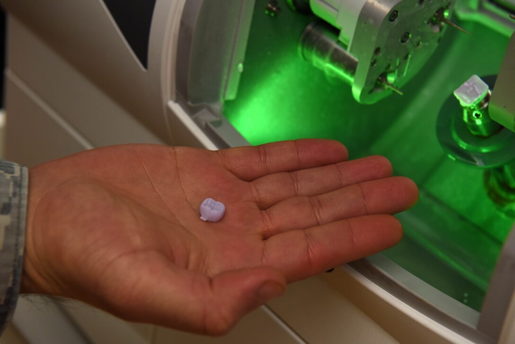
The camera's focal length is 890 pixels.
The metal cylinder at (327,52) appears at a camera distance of 51 cm.
